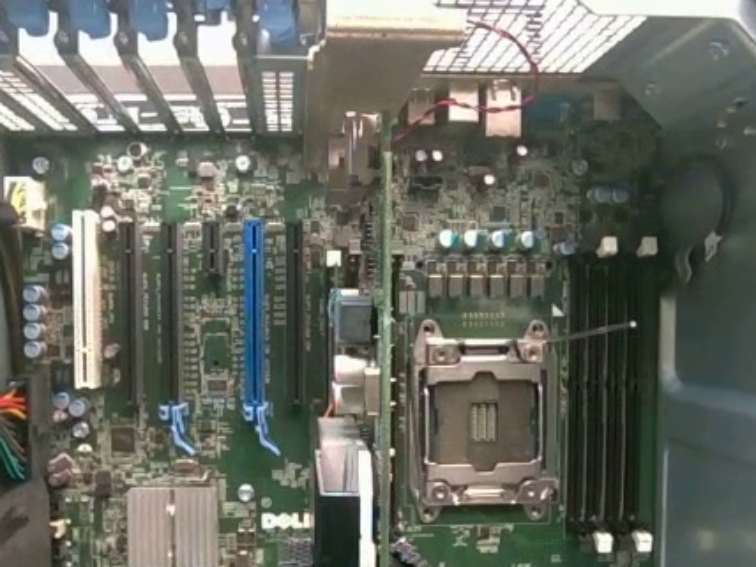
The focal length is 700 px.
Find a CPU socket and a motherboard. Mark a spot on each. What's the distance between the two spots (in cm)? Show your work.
CPU socket: at (483, 393), depth ≈ 35.3 cm
Motherboard: at (204, 294), depth ≈ 34.9 cm
Difference across the image ≈ 14.9 cm
Depth difference = 35.3 − 34.9 = 0.4 cm
Straight-line distance = √(difference across the image² + depth difference²) = √(14.9² + 0.4²) = 14.9 cm
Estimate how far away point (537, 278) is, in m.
0.350
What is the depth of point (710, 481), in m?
0.315
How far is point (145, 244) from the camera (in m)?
0.347
